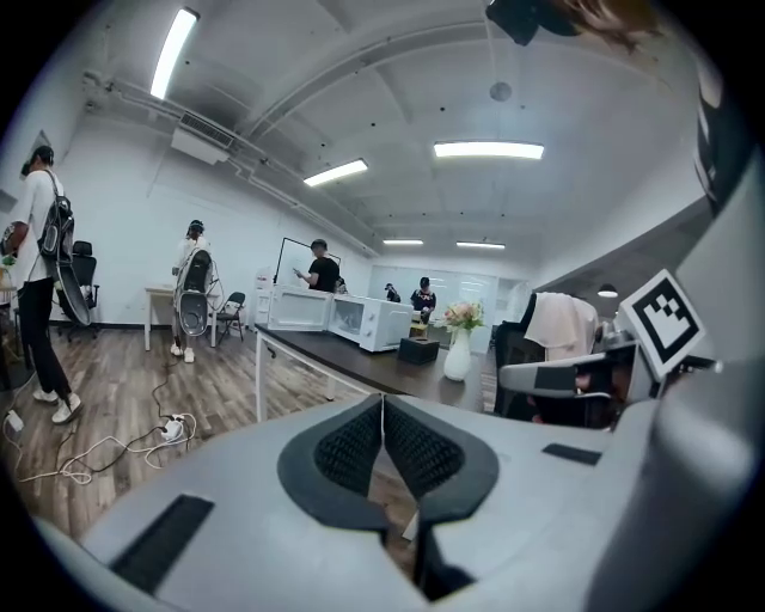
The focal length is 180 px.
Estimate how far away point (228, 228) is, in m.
2.646
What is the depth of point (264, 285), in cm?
340.3
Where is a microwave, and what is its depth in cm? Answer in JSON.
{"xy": [373, 324], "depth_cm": 84.4}
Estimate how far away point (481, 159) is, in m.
2.477
